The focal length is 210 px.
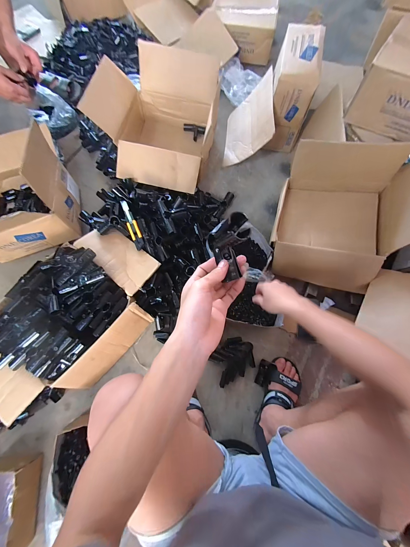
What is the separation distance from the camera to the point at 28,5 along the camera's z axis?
1228mm

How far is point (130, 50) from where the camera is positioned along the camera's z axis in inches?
43.94

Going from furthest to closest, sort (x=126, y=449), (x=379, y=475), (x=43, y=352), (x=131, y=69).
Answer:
(x=131, y=69), (x=43, y=352), (x=379, y=475), (x=126, y=449)

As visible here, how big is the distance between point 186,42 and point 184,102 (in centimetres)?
39.9

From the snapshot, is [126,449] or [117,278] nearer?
[126,449]

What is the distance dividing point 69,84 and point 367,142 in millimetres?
1333

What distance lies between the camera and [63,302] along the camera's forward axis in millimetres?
594

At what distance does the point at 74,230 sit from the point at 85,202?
193 mm

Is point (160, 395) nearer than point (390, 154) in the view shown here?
Yes

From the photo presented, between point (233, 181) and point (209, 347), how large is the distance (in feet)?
2.749

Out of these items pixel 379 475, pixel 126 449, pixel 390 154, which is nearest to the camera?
pixel 126 449

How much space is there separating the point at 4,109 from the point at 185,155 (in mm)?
827

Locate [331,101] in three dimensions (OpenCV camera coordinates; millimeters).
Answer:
(450, -614, 744)

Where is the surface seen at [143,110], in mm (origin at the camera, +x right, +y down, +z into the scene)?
(-267, -708, 907)

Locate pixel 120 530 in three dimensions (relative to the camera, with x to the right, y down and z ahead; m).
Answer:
(-0.093, 0.281, 0.229)

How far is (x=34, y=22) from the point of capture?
46.03 inches

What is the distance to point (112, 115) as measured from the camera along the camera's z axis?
0.769 meters

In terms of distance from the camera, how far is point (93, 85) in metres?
0.718

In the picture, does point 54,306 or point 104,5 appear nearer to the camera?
point 54,306

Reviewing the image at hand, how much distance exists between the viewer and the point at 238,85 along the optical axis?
102.7 cm

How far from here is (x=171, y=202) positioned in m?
0.740

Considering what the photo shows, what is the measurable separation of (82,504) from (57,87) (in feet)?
4.941

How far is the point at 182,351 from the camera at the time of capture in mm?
258
